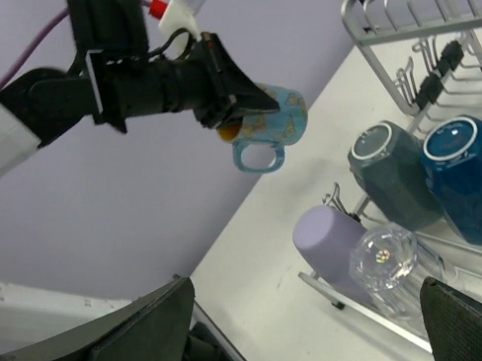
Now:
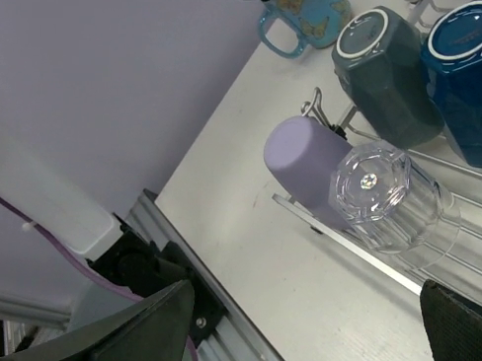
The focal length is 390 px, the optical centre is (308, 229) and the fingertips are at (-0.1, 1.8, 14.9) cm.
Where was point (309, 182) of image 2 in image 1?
[332, 259]
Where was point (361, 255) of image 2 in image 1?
[379, 321]
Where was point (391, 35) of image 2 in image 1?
[395, 141]
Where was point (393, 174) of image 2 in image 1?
[403, 251]
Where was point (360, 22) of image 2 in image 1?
[369, 132]
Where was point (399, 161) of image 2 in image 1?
[407, 239]
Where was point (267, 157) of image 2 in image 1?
[295, 238]
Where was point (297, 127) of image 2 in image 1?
[321, 213]
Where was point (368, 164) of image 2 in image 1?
[382, 242]
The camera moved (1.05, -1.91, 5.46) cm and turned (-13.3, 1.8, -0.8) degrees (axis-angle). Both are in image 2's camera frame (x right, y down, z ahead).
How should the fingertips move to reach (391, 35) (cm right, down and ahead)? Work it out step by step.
Match in image 1: (395, 141)
Lens distortion: small
With the camera's turn undone = (395, 141) rotated by (13.3, -1.8, 0.8) degrees = (391, 41)
Shift in y = 41 - 35 = 6 px, too small to triangulate
Estimated depth ≈ 29.1 cm
Right of the camera ≈ 6.3 cm
Down from the camera ≈ -14.7 cm
Offset = (right, down, depth) - fingertips = (6.3, -14.7, 29.1) - (-0.1, 1.8, 14.9) = (6.4, -16.5, 14.2) cm
Between the fingers? no
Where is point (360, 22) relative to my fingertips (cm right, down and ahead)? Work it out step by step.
Match in image 1: (369, 132)
Lens distortion: small
With the camera's turn undone = (369, 132) rotated by (13.3, -1.8, 0.8) degrees = (364, 30)
Shift in y = 30 - 22 = 8 px, too small to triangulate
Estimated depth ≈ 31.6 cm
Right of the camera ≈ 4.2 cm
Down from the camera ≈ -17.0 cm
Offset = (right, down, depth) - fingertips = (4.2, -17.0, 31.6) - (-0.1, 1.8, 14.9) = (4.3, -18.8, 16.7) cm
Between the fingers? no
